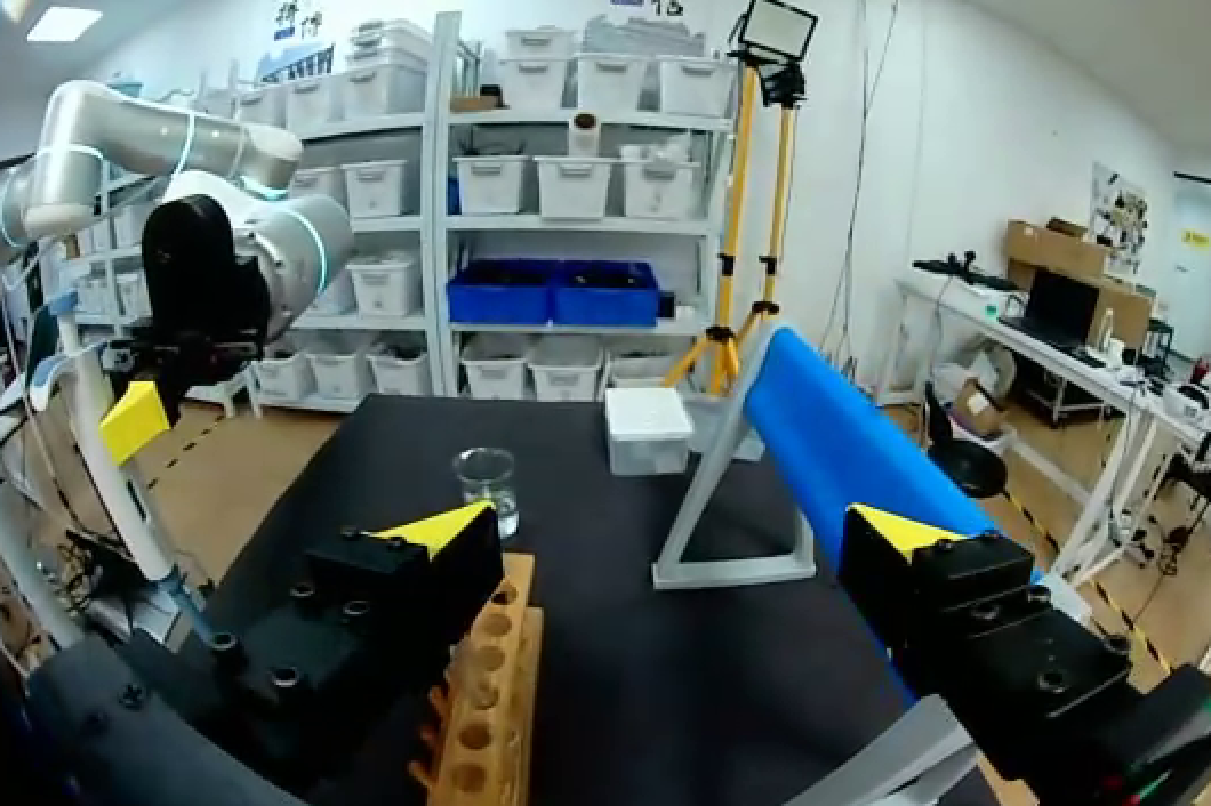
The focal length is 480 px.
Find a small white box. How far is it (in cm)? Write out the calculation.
Location: (647, 418)
Opposite edges: (608, 432), (691, 432)
Span in pixels = 691 − 608 = 83 px
True span ≈ 10.2 cm
Depth = focal length × true span ÷ span in pixels = 480 × 10.2 ÷ 83 = 59.0 cm
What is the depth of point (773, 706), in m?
0.29
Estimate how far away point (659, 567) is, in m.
0.43
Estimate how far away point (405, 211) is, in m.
1.75
